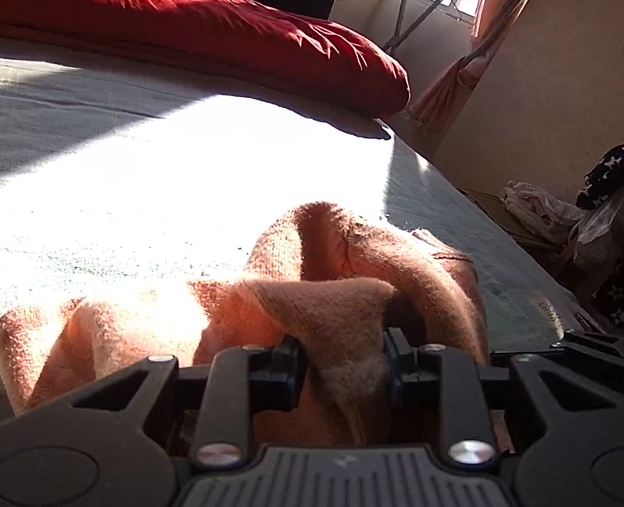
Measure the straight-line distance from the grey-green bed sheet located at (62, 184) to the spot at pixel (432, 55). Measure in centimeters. Roughly 237.7 cm in a straight line.
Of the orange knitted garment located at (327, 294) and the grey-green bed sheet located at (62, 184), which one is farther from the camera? The grey-green bed sheet, it's more distant.
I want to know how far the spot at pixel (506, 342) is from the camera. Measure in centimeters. I'd estimate 44.3 cm.
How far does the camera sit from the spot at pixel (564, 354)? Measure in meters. Around 0.233 m.
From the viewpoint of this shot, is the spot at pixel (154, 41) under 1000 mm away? yes
